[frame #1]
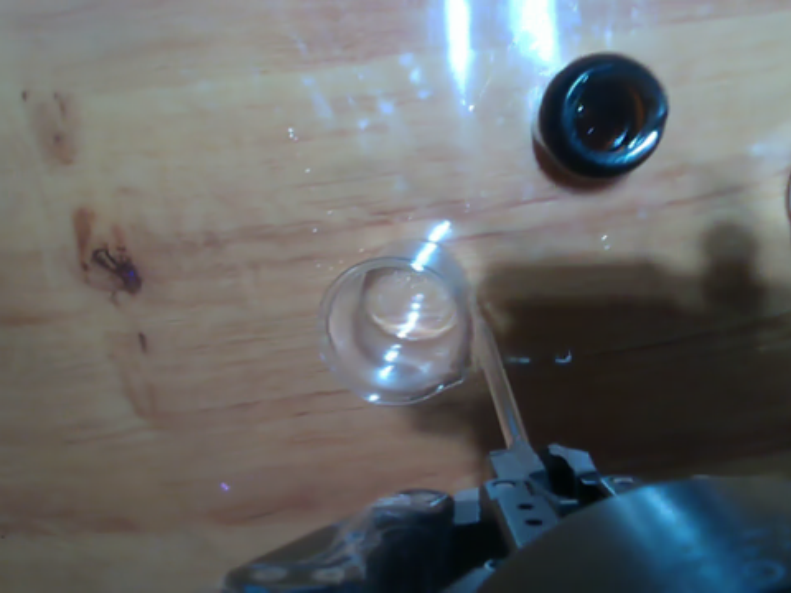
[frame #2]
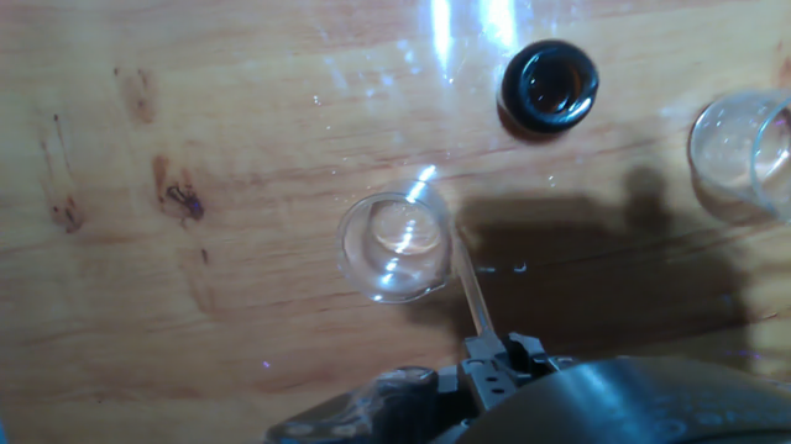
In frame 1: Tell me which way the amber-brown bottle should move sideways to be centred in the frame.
Left.

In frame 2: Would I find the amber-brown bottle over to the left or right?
Right.

